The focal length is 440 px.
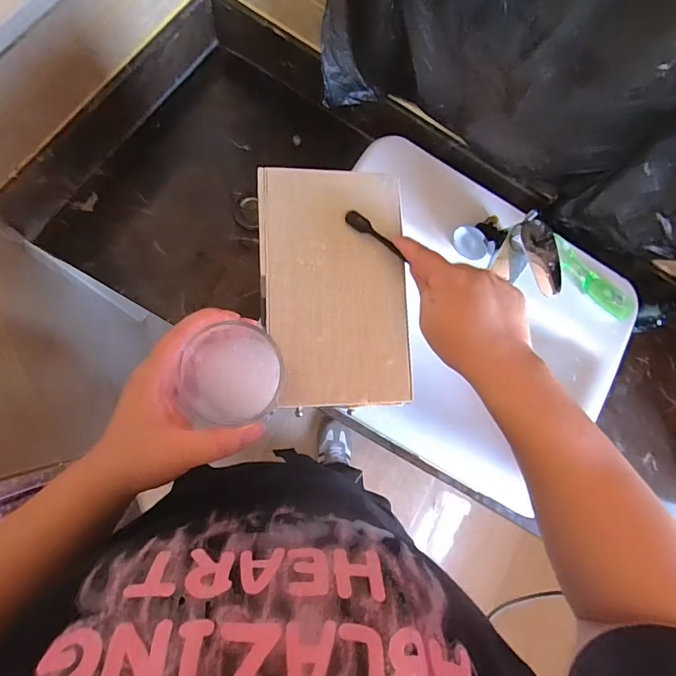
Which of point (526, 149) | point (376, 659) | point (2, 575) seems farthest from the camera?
point (526, 149)

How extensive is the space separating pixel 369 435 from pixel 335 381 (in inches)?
15.22

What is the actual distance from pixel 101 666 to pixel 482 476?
0.647m

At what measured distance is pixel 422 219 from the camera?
0.710 m

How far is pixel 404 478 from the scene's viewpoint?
4.678ft

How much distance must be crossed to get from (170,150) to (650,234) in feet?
2.599

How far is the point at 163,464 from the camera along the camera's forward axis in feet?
0.917

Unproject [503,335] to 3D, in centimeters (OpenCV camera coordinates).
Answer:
(12.8, -0.2, 33.7)

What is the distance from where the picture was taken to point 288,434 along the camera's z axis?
4.619ft

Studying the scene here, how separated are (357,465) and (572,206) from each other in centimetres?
99.4

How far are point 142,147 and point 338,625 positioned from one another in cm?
78.3

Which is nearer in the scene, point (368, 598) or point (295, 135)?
point (368, 598)

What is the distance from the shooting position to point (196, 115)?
76.3 centimetres

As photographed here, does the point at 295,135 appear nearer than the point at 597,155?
No

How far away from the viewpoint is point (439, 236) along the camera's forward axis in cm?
70.3

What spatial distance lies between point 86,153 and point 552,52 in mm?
666

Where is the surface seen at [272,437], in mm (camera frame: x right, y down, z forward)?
(-214, 322, 1418)

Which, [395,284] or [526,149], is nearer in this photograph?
[395,284]

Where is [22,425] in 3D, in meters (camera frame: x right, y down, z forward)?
(-0.320, 0.089, 0.443)

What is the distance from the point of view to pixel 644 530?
0.299 m

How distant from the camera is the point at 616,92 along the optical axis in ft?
1.588

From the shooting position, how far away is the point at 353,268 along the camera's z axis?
1.337 ft

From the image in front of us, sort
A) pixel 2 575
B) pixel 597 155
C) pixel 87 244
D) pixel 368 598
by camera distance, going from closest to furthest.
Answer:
pixel 368 598
pixel 2 575
pixel 597 155
pixel 87 244
